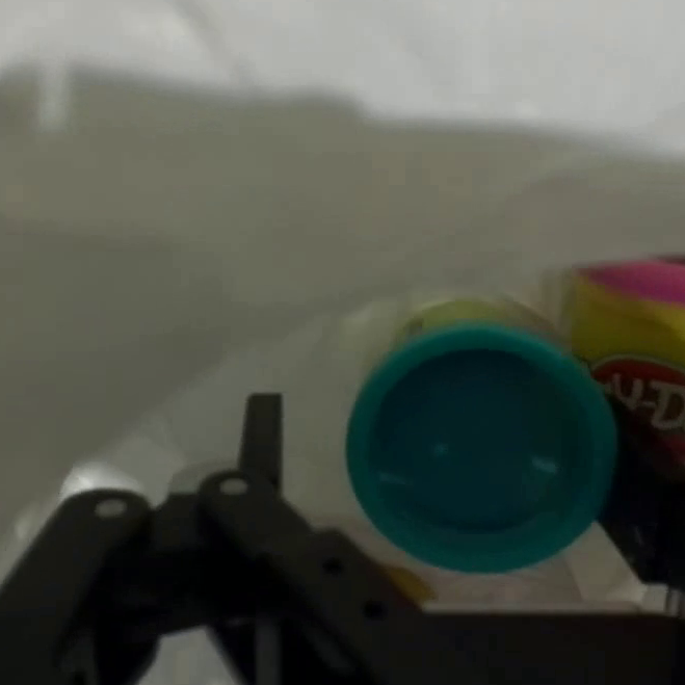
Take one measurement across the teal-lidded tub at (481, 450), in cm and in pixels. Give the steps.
Actual span ≈ 5.3 cm
Edges: (385, 536), (568, 353)
Span in pixels = √((568 - 385)² + (536 - 353)²) = 259 px
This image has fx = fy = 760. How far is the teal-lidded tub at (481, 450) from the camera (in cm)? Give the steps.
Distance = focal length · actual span / span in pixels = 760 · 5.3 / 259 = 15.6 cm
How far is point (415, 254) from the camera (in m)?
0.193
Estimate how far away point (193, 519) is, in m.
0.120
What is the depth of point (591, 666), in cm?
8.6
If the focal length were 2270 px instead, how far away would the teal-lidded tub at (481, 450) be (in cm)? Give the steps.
Distance = focal length · actual span / span in pixels = 2270 · 5.3 / 259 = 46.5 cm
